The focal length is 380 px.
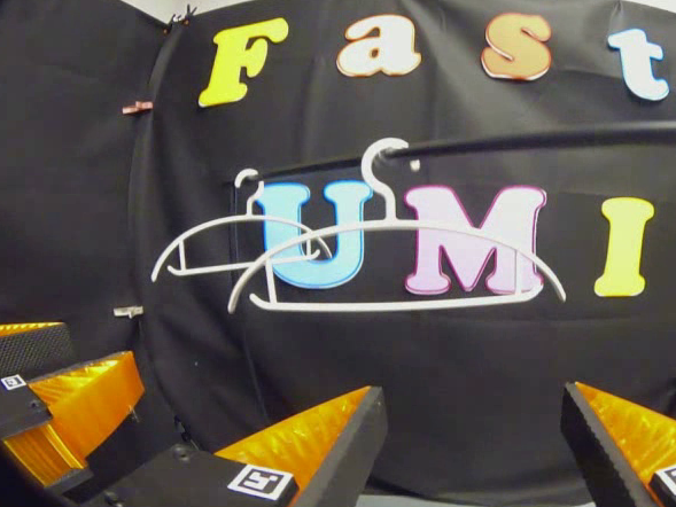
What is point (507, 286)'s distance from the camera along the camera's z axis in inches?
31.93

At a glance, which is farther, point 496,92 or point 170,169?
point 170,169

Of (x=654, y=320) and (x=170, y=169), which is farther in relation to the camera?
(x=170, y=169)

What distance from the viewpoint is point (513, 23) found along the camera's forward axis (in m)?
0.77

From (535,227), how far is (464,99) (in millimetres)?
420

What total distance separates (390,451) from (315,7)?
1.59 metres

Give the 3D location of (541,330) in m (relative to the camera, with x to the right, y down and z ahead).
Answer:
(0.500, 0.236, 0.815)

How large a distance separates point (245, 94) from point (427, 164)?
0.59m

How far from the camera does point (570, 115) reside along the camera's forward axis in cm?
74.8

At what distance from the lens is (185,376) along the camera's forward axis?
111.0 cm

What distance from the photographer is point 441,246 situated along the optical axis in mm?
852

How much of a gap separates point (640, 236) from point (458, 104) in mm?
635

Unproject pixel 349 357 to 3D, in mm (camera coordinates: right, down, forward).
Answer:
(16, 319, 979)

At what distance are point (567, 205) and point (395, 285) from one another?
0.49 meters

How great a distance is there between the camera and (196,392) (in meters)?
1.12

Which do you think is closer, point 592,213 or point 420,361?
point 592,213

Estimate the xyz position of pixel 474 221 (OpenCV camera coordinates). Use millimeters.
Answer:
(325, -86, 834)

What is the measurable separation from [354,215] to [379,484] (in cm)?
108.1

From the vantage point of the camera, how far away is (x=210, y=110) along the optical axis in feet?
3.31

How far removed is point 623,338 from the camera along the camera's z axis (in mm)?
751

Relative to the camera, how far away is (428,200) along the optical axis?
862mm
